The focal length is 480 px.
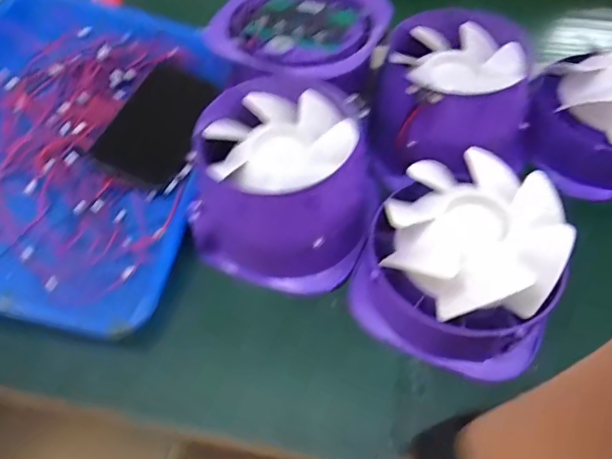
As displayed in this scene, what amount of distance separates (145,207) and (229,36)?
16.0 cm

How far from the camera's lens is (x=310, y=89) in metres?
0.361

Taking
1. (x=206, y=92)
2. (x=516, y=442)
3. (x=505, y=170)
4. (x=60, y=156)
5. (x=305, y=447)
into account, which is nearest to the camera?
(x=516, y=442)

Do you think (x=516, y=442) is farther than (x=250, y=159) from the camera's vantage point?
No

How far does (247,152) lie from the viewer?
345 millimetres

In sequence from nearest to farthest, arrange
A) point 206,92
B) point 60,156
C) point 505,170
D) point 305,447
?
point 505,170 → point 305,447 → point 60,156 → point 206,92

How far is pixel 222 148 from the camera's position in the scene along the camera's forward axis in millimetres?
346

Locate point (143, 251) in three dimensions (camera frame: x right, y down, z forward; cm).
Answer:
(-12.7, 1.7, 37.9)

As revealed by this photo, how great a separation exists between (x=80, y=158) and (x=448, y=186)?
29.7 cm

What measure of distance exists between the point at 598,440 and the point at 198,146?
11.16 inches

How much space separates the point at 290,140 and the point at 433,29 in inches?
6.92

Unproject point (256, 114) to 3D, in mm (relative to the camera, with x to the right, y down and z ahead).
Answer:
(-37, -86, 359)

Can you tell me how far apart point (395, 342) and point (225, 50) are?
259 millimetres

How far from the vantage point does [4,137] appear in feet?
1.365

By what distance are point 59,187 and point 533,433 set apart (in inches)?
14.83

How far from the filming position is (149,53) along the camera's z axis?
0.494m

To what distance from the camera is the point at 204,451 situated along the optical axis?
0.990 ft

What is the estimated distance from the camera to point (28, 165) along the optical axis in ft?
1.290

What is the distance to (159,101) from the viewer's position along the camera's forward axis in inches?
19.63

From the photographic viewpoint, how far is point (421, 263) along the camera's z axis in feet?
0.999

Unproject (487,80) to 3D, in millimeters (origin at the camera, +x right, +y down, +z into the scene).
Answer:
(145, -119, 386)

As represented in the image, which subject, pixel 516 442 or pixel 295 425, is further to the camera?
pixel 295 425

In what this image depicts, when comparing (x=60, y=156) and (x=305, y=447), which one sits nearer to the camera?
(x=305, y=447)
